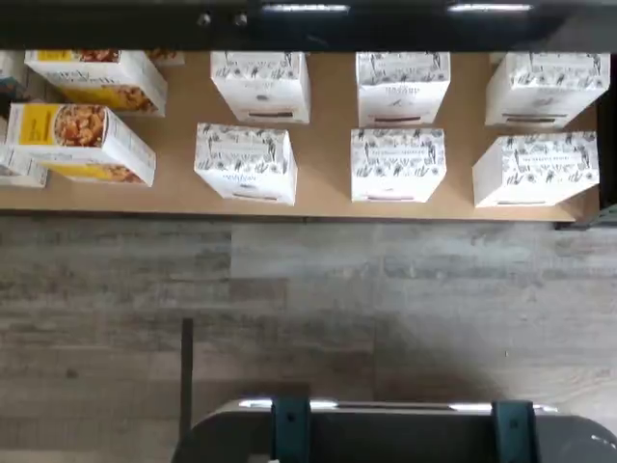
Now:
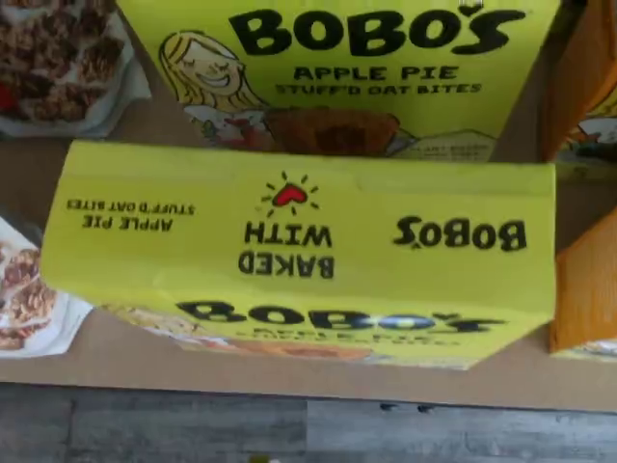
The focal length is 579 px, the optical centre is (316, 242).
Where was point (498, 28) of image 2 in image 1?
out of view
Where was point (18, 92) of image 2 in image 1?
out of view
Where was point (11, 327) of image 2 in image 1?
out of view
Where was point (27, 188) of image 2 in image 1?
out of view
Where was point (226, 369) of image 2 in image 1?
out of view
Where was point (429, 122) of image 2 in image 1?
out of view
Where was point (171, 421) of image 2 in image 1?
[96, 254]
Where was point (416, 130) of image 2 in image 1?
out of view
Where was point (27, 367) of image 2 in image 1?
out of view
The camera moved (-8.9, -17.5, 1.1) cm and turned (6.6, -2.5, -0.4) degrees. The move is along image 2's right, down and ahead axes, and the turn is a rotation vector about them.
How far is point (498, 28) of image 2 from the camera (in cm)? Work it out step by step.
In image 1: out of view, so can't triangulate
Depth: about 20.6 cm
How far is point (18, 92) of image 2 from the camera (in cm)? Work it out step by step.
In image 1: out of view, so can't triangulate
Depth: about 31.0 cm
